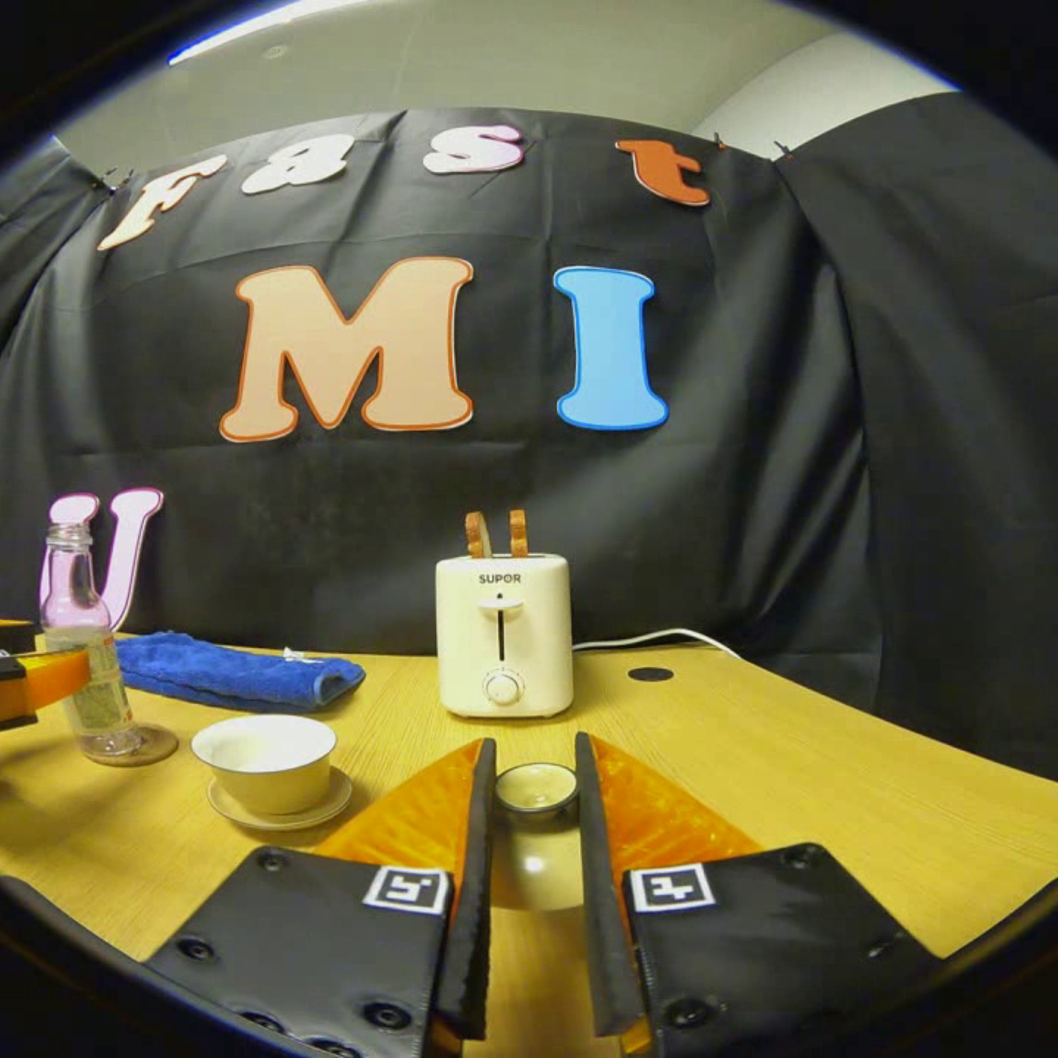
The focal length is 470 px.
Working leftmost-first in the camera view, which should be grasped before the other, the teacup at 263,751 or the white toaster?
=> The teacup
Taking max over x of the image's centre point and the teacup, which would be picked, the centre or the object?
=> The centre
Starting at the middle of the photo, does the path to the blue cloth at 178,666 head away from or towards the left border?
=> Towards
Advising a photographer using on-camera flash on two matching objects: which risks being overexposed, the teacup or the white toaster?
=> The teacup
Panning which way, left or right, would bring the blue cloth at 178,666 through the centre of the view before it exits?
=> Left
